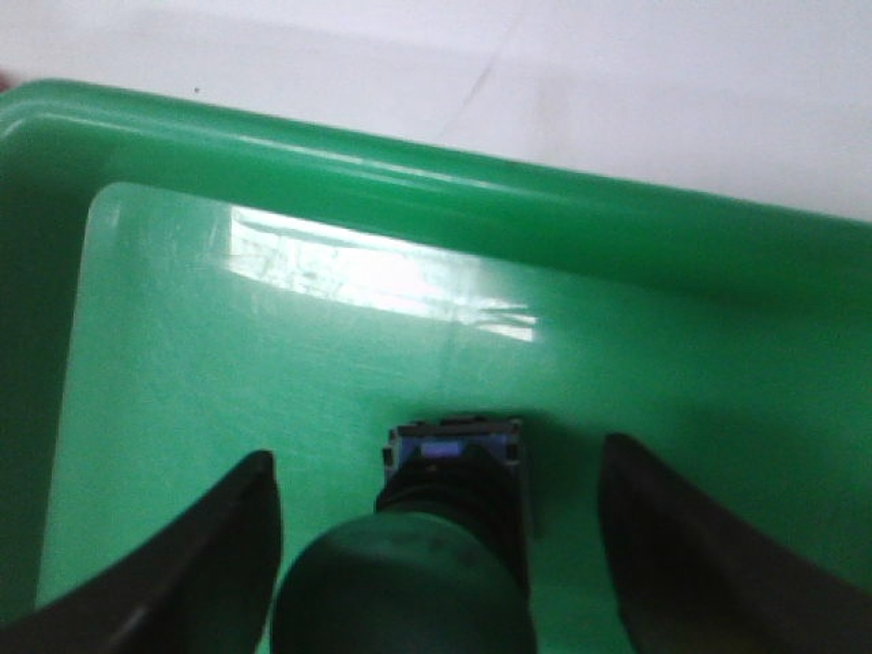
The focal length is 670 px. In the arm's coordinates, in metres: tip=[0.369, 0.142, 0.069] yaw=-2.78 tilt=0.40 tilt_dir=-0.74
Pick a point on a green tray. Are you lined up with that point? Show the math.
Green tray: at (292, 289)
Spot straight below the gripper: (448, 495)
Error right in the picture ≈ -0.051 m
Error up in the picture ≈ 0.038 m
Picture right, in the arm's axes = (cos(yaw), sin(yaw)) = (cos(-2.78), sin(-2.78)) = (-0.935, -0.354)
Picture up, in the arm's axes = (-sin(yaw), cos(yaw)) = (0.354, -0.935)
Move = error right × picture right + error up × picture up = -0.051 × (-0.935, -0.354) + 0.038 × (0.354, -0.935) = (0.061, -0.017) m
New position = tip + move = (0.369, 0.142) + (0.061, -0.017) = (0.430, 0.125) m
Distance to move = √(0.061² + (-0.017)²) = 0.063 m
Lined up (within 0.02 m)? 0.063 ≥ 0.02, so no
